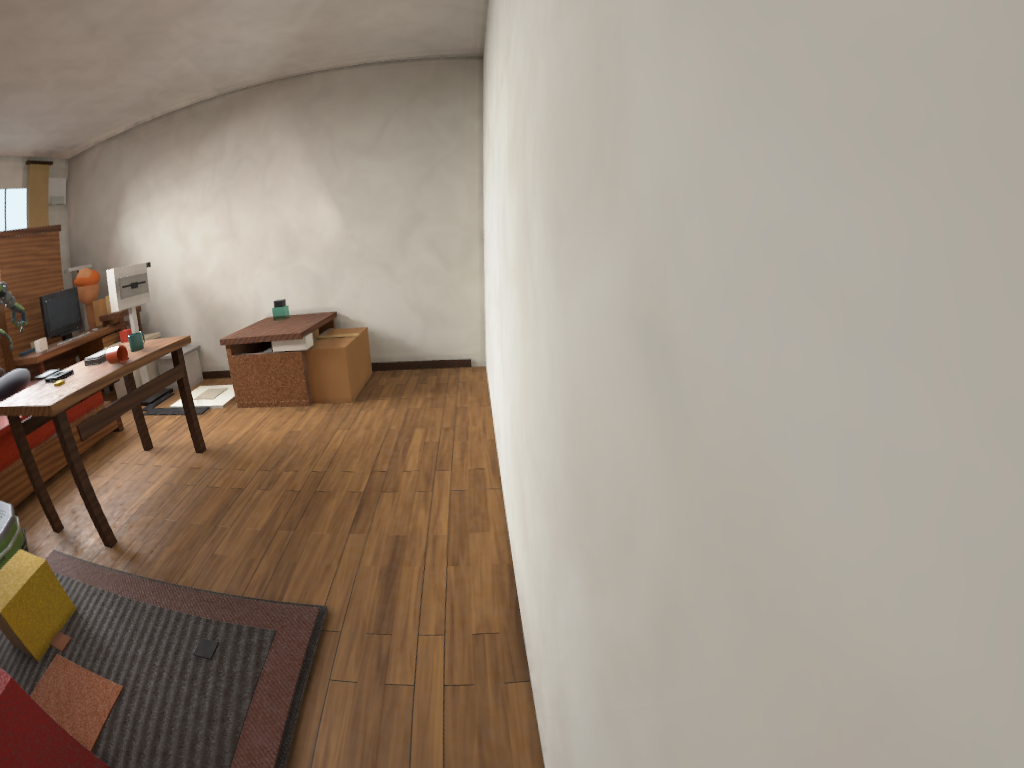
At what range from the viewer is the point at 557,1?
41.0 centimetres

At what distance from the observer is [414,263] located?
3659 millimetres

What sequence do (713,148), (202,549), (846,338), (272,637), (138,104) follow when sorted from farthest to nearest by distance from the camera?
(138,104) > (202,549) > (272,637) > (713,148) > (846,338)

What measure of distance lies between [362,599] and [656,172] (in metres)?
1.58

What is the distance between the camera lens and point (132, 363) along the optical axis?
1.58 meters

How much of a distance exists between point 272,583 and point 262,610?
0.18m

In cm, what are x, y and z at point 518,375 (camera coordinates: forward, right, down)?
(112.2, 1.7, -2.3)

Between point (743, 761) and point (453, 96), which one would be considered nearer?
point (743, 761)

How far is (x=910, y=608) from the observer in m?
0.07

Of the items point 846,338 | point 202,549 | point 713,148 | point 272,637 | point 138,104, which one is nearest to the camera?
point 846,338

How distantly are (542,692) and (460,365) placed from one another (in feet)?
11.03

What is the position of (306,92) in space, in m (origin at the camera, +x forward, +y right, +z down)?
(2.977, -1.923, -2.727)

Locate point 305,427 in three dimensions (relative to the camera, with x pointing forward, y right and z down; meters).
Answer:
(2.721, -1.449, 0.305)

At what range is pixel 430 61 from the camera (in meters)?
3.02

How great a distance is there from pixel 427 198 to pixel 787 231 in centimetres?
380.4

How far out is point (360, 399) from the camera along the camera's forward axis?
127.26 inches

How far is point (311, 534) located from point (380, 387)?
1951mm

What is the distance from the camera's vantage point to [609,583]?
14.27 inches

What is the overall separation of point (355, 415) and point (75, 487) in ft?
7.25

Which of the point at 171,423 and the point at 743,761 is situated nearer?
the point at 743,761

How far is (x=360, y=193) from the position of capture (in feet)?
11.12

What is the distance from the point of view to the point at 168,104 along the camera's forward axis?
2572 mm

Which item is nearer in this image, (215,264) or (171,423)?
(171,423)
